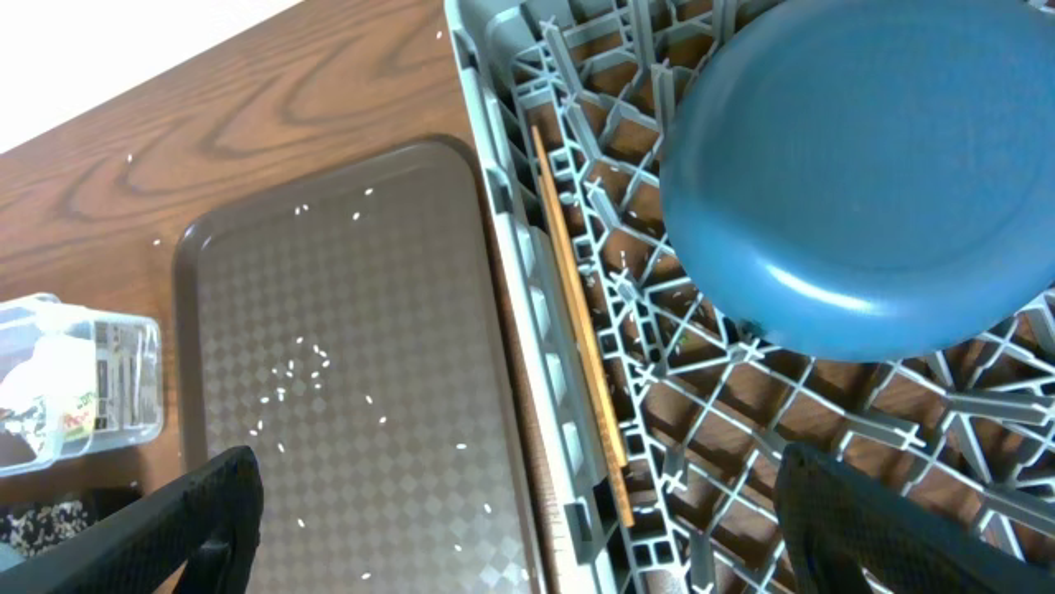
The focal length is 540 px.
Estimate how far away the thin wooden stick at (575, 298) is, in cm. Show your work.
True size ~ 27.5 cm
Endpoints: (533, 126), (632, 524)
Size in the image = sqrt((632 - 533)**2 + (524 - 126)**2) = 410 px
Depth = focal length * true size / size in the image = 540 * 27.5 / 410 = 36.2 cm
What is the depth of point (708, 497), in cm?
33.8
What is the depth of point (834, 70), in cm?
24.8
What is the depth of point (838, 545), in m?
0.078
